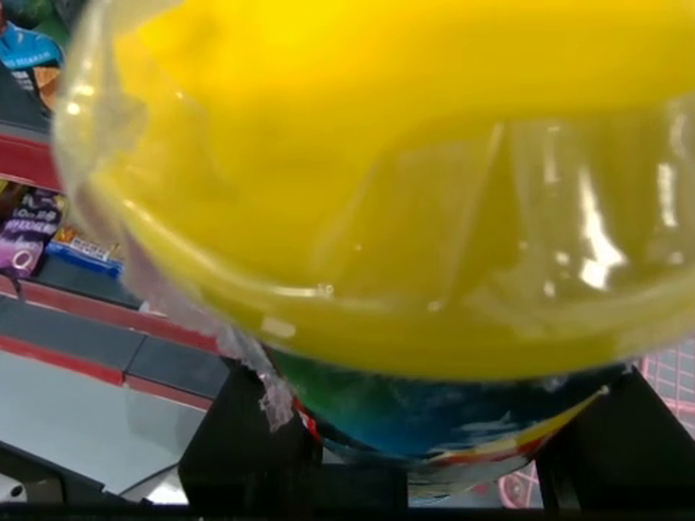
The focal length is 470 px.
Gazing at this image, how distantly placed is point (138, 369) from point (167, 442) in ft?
0.622

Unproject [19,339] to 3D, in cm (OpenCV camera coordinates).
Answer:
(-84.8, 20.5, 131.2)

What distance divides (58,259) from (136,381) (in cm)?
46.1

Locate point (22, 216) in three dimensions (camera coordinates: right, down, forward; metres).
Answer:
(-0.574, -0.078, 0.894)

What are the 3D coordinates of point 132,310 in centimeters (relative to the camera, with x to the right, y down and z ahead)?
(-34.0, 7.9, 79.1)

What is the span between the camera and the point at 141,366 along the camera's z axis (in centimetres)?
120.7

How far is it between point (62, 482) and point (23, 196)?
706 millimetres

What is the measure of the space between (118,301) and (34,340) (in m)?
0.685

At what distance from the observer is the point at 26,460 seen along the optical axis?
15.51 inches

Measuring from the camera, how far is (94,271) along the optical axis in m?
0.827

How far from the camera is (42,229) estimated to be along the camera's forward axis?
0.872 metres

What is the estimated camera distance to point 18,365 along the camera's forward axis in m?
1.341

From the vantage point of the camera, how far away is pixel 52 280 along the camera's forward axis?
83.4 centimetres

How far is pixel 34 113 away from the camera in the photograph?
0.423m

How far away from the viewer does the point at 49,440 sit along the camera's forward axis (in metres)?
1.244

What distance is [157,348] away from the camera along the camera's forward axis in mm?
1218

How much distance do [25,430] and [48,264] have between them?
663mm

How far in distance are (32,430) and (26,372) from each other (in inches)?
6.16
